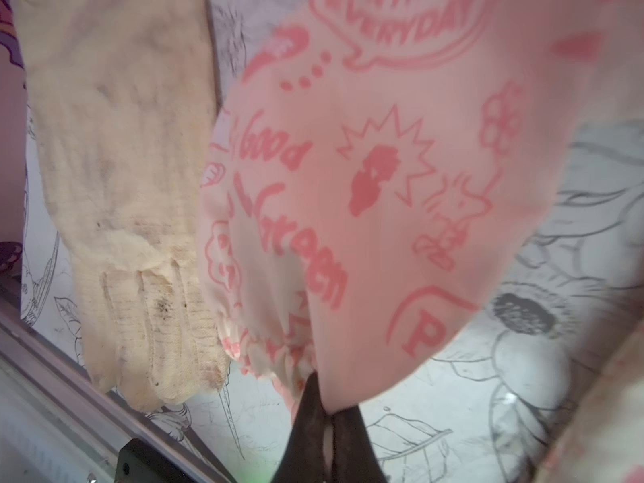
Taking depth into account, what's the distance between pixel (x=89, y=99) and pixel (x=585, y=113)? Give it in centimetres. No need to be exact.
Roughly 25 cm
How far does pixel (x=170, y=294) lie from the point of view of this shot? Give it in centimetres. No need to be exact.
Roughly 18 cm
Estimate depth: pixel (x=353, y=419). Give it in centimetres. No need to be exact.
Roughly 7 cm
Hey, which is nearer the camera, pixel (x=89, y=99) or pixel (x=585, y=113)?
Pixel (x=585, y=113)
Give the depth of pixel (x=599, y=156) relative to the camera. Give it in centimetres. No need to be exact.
Roughly 9 cm
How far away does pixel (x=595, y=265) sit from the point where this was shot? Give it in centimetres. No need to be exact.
Roughly 10 cm
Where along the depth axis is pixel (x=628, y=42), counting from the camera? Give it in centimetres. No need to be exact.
Roughly 8 cm
